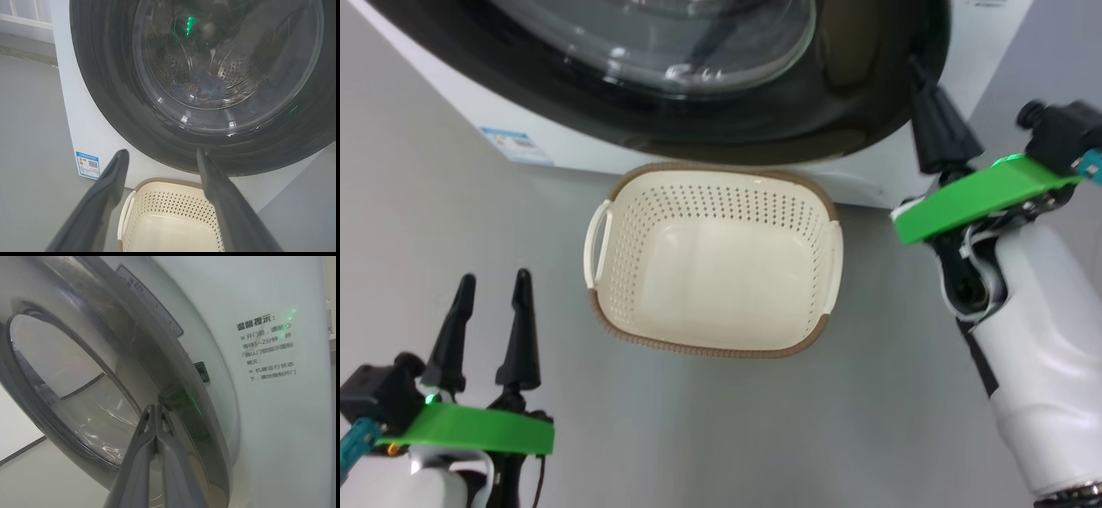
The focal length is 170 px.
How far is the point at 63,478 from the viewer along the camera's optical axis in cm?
81.4

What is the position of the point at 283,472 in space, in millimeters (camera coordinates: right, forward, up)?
(96, 150, -76)

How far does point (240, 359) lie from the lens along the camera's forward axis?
0.394 feet

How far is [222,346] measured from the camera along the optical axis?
120 mm

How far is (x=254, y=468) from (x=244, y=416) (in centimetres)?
5.9

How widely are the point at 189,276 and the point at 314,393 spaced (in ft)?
0.350

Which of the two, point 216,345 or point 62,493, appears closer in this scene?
point 216,345

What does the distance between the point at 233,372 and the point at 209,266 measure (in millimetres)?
69

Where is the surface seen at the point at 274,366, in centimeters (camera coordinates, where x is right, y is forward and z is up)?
(6.7, 11.4, 1.0)

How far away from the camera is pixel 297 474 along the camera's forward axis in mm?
149

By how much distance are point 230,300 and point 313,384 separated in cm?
7.2

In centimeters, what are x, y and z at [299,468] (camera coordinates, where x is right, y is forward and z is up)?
(10.7, 14.7, -7.0)

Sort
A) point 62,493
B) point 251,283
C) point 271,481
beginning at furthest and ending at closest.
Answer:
point 62,493 > point 271,481 > point 251,283

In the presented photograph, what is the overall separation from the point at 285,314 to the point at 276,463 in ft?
0.398

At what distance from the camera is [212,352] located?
131 millimetres

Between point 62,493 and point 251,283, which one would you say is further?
point 62,493

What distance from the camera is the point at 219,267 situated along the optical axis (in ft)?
0.317

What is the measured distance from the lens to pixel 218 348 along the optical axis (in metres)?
0.124

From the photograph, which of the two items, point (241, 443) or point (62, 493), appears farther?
point (62, 493)

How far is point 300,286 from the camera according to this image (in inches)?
3.48

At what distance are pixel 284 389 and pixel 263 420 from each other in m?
0.030

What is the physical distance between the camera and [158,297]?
0.411 ft

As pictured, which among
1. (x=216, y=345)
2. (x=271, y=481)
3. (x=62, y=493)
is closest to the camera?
(x=216, y=345)
